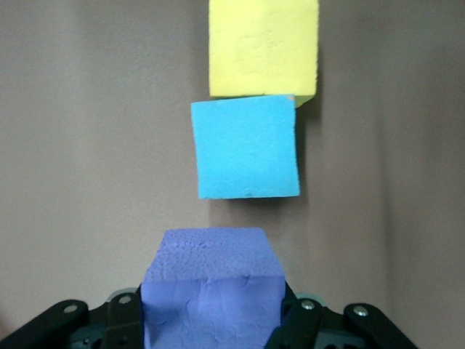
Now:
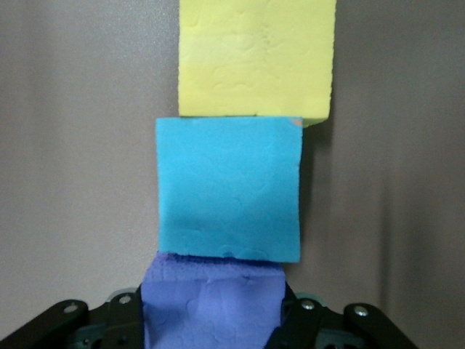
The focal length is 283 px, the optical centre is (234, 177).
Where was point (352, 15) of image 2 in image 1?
[334, 19]
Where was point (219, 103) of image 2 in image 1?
[237, 87]
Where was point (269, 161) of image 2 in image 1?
[274, 126]
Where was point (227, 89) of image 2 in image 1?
[243, 76]
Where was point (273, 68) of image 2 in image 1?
[275, 61]
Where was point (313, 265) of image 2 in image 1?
[309, 218]
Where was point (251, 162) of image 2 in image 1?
[262, 127]
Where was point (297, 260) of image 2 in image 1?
[295, 195]
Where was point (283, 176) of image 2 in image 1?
[284, 136]
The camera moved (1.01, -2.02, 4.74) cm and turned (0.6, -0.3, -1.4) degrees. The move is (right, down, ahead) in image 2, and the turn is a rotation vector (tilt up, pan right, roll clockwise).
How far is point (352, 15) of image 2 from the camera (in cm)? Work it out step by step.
In image 1: (334, 19)
Lens distortion: small
Corrected for the turn = (334, 19) rotated by (-0.6, 0.3, 1.4) degrees = (339, 25)
Disparity in x = 339 − 352 = -13 px
Pixels from centre = 339 − 234 = 105 px
Depth = (focal length × move right − pixels from centre × move ahead) / disparity = (283 × 1.01 − 105 × 4.74) / (-13) = (285.83 − 497.7) / (-13) = -211.87 / (-13) = 16.3 cm
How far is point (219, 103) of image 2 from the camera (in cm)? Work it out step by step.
In image 1: (237, 87)
Lens distortion: small
Corrected for the turn = (237, 87) rotated by (-0.6, 0.3, 1.4) degrees = (241, 90)
Disparity in x = 241 − 219 = 22 px
Pixels from centre = 241 − 234 = 7 px
Depth = (focal length × move right − pixels from centre × move ahead) / disparity = (283 × 1.01 − 7 × 4.74) / 22 = (285.83 − 33.18) / 22 = 252.65 / 22 = 11.5 cm
